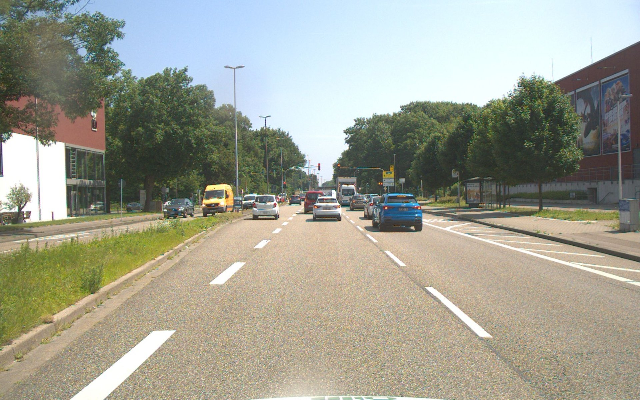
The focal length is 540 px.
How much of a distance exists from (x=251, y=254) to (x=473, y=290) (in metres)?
6.72

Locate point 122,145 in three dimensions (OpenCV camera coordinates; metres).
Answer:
(-23.04, -5.54, 61.12)

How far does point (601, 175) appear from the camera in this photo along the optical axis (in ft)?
160

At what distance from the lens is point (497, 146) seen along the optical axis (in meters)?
33.9

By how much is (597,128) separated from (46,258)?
163 feet

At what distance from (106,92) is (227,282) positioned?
21.0m

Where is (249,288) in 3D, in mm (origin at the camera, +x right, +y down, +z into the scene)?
(-1258, 1438, 8887)

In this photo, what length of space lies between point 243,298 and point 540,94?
98.6 feet

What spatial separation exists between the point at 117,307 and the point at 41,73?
19.4 m

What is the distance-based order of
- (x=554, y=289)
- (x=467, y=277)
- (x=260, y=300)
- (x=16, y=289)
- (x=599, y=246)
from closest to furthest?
(x=16, y=289)
(x=260, y=300)
(x=554, y=289)
(x=467, y=277)
(x=599, y=246)

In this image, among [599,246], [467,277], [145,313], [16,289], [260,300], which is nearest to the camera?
[16,289]

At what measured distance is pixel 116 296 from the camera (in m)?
8.05

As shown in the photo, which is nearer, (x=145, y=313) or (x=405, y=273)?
(x=145, y=313)

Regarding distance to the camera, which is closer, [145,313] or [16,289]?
[16,289]

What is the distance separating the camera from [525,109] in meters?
31.6

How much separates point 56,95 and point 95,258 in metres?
18.9

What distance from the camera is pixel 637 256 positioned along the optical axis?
13098 mm

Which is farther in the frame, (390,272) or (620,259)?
(620,259)

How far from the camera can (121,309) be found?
23.8 feet

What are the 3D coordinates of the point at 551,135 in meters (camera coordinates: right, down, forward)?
(13.67, -3.50, 32.47)

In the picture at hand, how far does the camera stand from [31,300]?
6.09 m

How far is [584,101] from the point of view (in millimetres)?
51135

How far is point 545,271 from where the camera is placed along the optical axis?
35.4 ft
